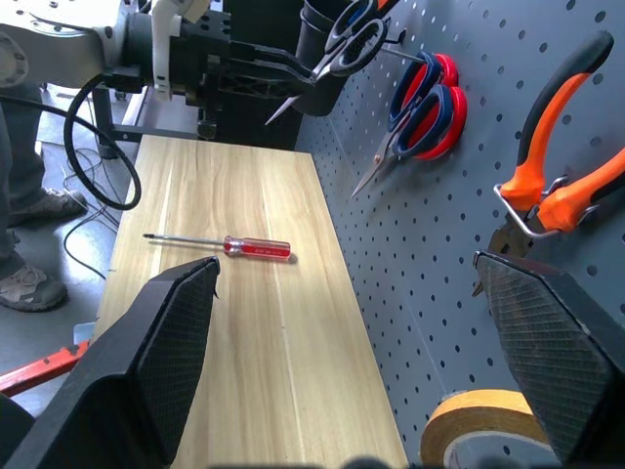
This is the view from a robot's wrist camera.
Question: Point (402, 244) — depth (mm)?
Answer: 373 mm

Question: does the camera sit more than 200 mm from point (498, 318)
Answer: no

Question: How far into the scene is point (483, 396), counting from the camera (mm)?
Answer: 164 mm

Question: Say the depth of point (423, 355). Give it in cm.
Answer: 33 cm

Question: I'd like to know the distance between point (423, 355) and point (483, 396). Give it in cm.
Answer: 18 cm

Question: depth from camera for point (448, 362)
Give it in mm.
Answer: 301 mm

